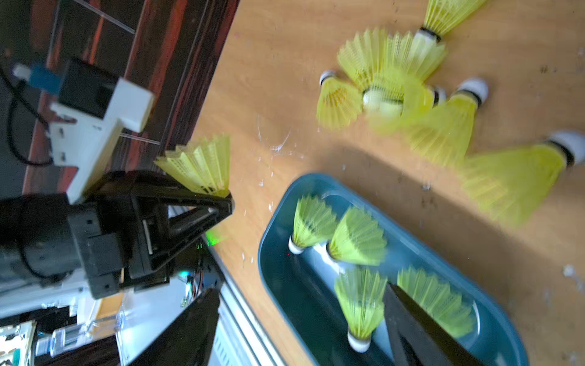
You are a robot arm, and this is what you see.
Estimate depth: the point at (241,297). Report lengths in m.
0.378 m
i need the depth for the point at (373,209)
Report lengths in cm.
19.9 cm
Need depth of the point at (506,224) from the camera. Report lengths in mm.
188 mm
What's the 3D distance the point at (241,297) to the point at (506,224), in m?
0.385 m
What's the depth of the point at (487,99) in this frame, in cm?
20.7 cm
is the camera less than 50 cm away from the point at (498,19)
yes
